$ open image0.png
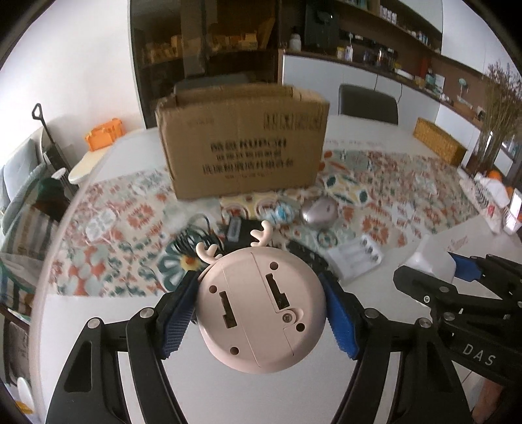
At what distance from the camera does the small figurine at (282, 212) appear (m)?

0.263 m

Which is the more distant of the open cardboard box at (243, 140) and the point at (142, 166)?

The point at (142, 166)

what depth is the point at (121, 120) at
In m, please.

1.177 m

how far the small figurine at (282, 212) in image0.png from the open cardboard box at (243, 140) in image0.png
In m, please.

0.110 m

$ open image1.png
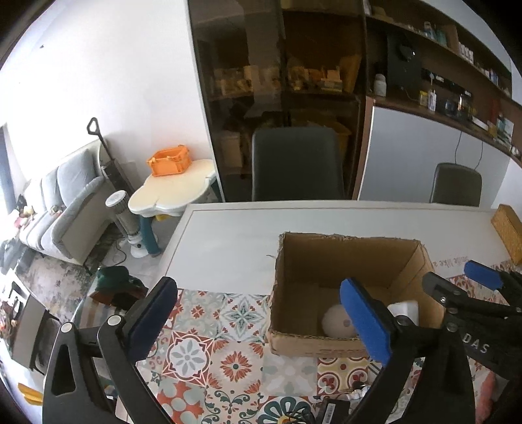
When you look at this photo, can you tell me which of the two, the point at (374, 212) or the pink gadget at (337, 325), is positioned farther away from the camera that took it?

The point at (374, 212)

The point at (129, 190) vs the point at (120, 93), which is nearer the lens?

The point at (120, 93)

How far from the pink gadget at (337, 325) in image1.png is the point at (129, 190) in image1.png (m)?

1.836 m

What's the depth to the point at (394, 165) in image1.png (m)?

0.876 m

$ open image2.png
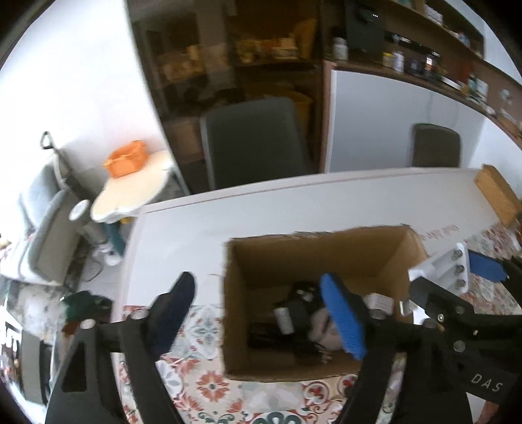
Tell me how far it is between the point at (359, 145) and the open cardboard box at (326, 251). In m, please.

0.924 m

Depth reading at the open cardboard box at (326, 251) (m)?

0.233 m

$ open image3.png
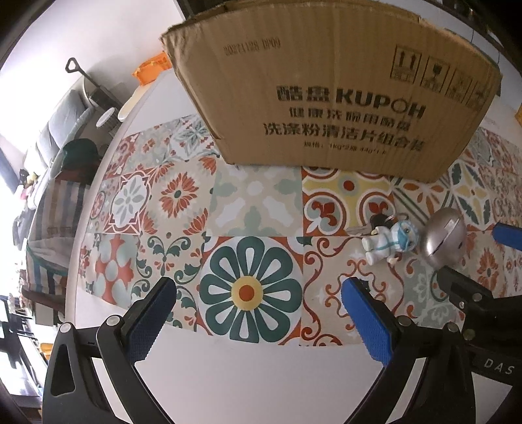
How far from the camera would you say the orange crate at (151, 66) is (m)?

0.881 m

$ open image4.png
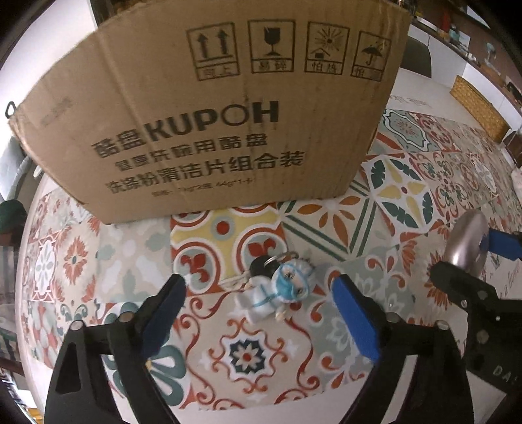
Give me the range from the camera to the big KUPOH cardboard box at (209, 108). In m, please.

0.077 m

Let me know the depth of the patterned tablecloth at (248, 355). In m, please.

0.114 m

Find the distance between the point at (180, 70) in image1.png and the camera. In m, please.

1.015 m

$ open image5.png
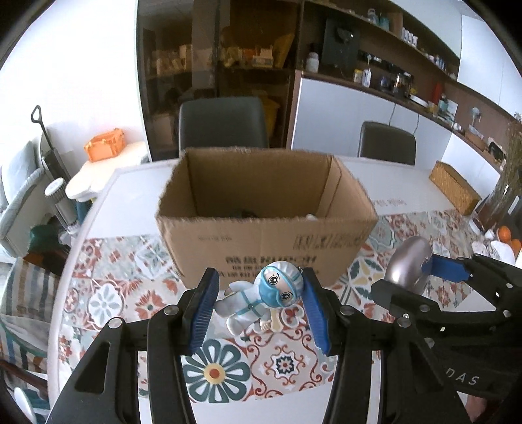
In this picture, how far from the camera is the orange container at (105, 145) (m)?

0.998 m

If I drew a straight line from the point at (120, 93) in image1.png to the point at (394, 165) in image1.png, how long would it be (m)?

2.009 m

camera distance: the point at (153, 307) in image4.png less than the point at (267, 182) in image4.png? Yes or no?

Yes

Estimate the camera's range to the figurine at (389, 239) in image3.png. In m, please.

0.131 m

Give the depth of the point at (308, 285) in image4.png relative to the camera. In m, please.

0.112 m

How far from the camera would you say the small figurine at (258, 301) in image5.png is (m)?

0.096 m

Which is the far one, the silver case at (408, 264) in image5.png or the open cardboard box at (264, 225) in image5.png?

The open cardboard box

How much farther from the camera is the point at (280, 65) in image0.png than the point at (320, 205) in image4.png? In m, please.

0.696 m

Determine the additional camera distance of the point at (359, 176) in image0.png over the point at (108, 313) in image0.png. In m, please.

0.195 m

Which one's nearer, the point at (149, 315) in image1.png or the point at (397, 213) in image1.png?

The point at (149, 315) in image1.png

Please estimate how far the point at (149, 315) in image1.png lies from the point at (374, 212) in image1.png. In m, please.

0.592 m

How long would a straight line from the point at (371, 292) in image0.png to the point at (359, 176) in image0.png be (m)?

0.256 m

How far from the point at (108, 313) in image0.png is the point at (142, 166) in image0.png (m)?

0.339 m

